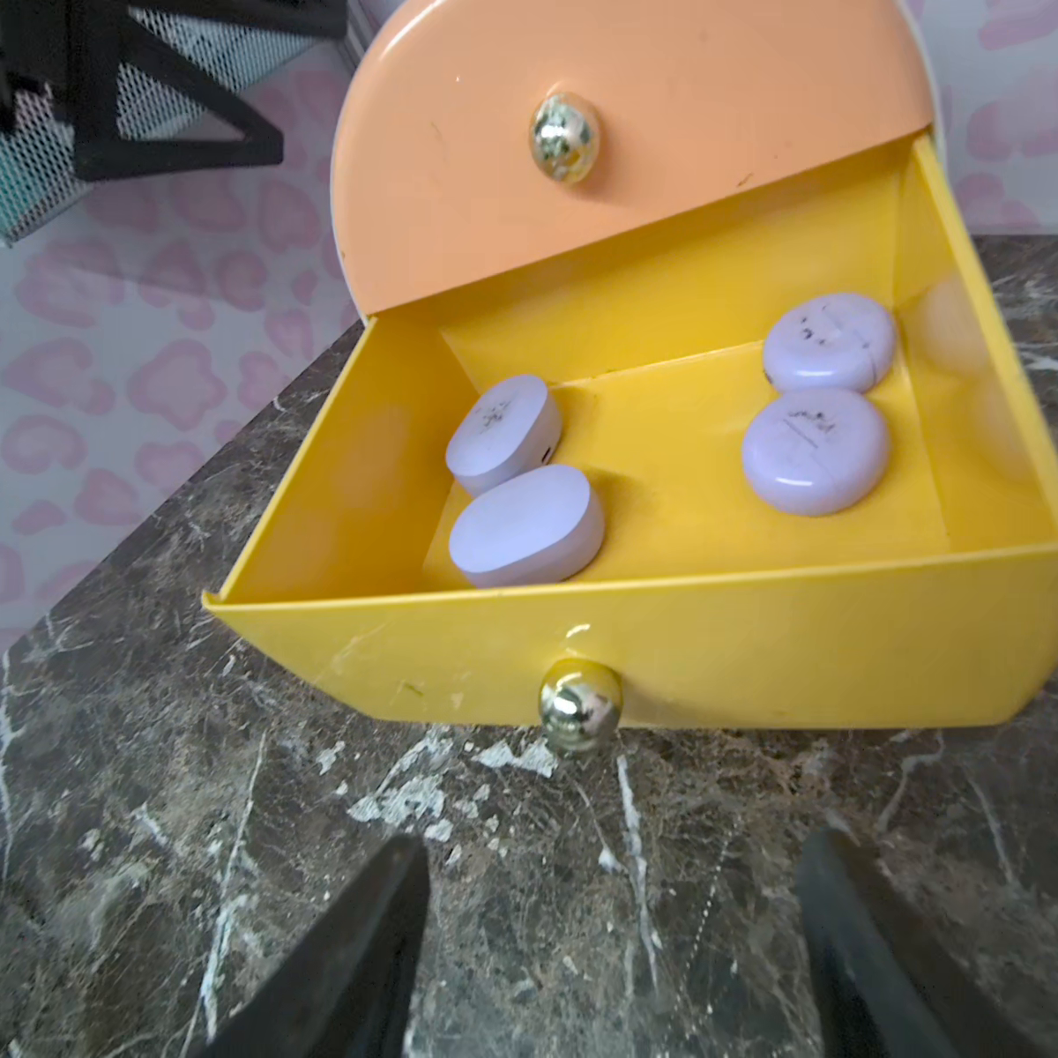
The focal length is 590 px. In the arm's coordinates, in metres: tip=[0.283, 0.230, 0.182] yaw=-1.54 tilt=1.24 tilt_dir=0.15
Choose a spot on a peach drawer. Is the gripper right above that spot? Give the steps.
Peach drawer: pixel (591, 182)
Going straight down, the gripper lands at: (765, 1014)
Gap right in the image ≈ 0.006 m, after correcting for the viewing angle (in raw pixels, the point is left of the landing spot)
Gap up in the image ≈ 0.188 m
Image right, in the arm's axes = (cos(yaw), sin(yaw)) = (cos(-1.54), sin(-1.54)) = (0.031, -1.000)
Image up, in the arm's axes = (-sin(yaw), cos(yaw)) = (1.000, 0.031)
Move = gap right × image right + gap up × image up = 0.006 × (0.031, -1.000) + 0.188 × (1.000, 0.031) = (0.188, 0.000) m
Goal = tip + move = (0.283, 0.230) + (0.188, 0.000) = (0.471, 0.230) m
Length of the move = √(0.188² + 0.000²) = 0.188 m
Lined up (within 0.02 m)? 0.188 ≥ 0.02, so no
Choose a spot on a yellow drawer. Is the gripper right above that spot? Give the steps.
Yellow drawer: pixel (682, 659)
Going straight down, the gripper lands at: (765, 1014)
Gap right in the image ≈ 0.010 m, after correcting for the viewing angle (in raw pixels, the point is left of the landing spot)
Gap up in the image ≈ 0.052 m
Image right, in the arm's axes = (cos(yaw), sin(yaw)) = (cos(-1.54), sin(-1.54)) = (0.031, -1.000)
Image up, in the arm's axes = (-sin(yaw), cos(yaw)) = (1.000, 0.031)
Move = gap right × image right + gap up × image up = 0.010 × (0.031, -1.000) + 0.052 × (1.000, 0.031) = (0.052, -0.008) m
Goal = tip + move = (0.283, 0.230) + (0.052, -0.008) = (0.335, 0.222) m
Length of the move = √(0.052² + (-0.008)²) = 0.053 m
Lined up (within 0.02 m)? 0.053 ≥ 0.02, so no
